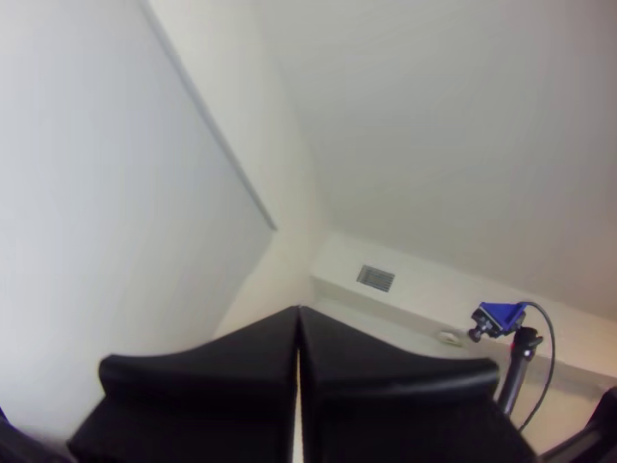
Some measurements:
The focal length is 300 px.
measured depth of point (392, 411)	3.9 centimetres.
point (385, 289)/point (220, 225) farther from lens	Point (385, 289).
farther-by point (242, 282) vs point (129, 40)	75.7 centimetres.
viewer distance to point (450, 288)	168.2 centimetres.
